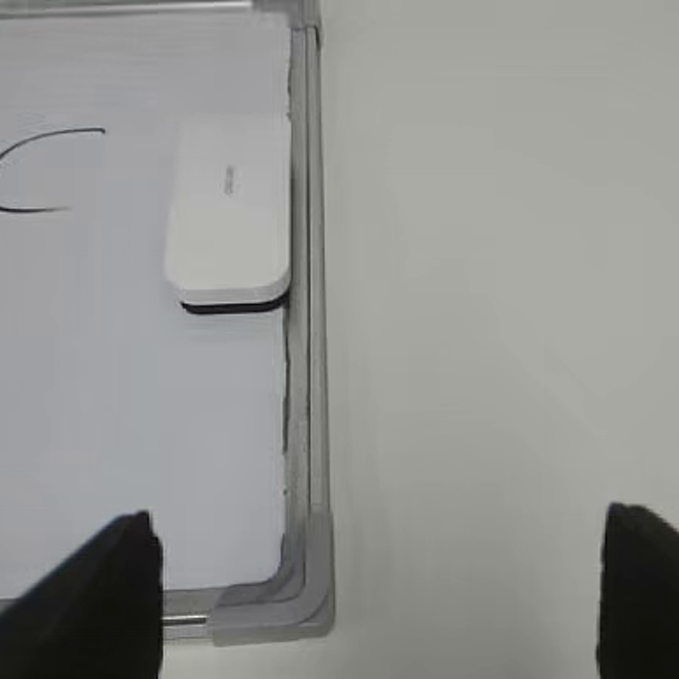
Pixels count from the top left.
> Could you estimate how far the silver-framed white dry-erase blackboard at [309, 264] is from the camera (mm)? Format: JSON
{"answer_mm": 447}
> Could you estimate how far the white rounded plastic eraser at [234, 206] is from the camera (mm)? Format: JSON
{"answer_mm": 433}
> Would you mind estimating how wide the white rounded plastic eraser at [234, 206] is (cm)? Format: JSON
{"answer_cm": 6.0}
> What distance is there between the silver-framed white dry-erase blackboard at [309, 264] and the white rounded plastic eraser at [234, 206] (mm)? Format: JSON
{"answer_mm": 48}
